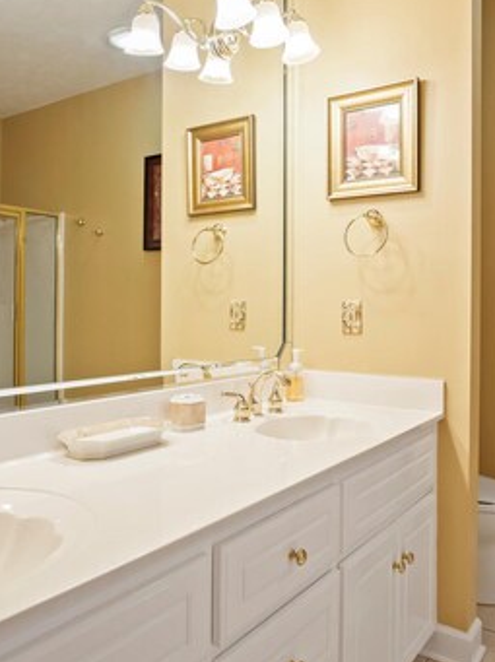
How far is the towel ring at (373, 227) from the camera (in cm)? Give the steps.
Edges: (369, 208), (369, 255)
Actual size: about 16.4 cm
Size in the image = 255 - 208 = 47 px
Focal length: about 580 px
Distance from the camera = focal length * actual size / size in the image = 580 * 16.4 / 47 = 202.4 cm
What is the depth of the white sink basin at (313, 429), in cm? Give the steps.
Edges: (255, 428), (371, 428)
Actual size: about 36.4 cm
Size in the image = 371 - 255 = 116 px
Distance from the camera = focal length * actual size / size in the image = 580 * 36.4 / 116 = 182.0 cm
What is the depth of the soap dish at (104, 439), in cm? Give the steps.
Edges: (62, 449), (164, 429)
Actual size: about 23.4 cm
Size in the image = sqrt((164 - 62)^2 + (449 - 429)^2) = 104 px
Distance from the camera = focal length * actual size / size in the image = 580 * 23.4 / 104 = 130.5 cm
